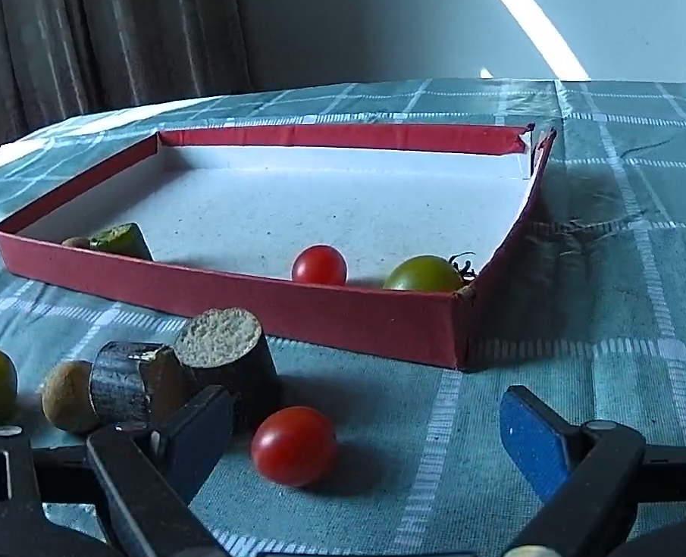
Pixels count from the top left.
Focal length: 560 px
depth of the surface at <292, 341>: 242 mm
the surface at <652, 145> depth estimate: 380 mm
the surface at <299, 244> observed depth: 317 mm
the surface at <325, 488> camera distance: 173 mm
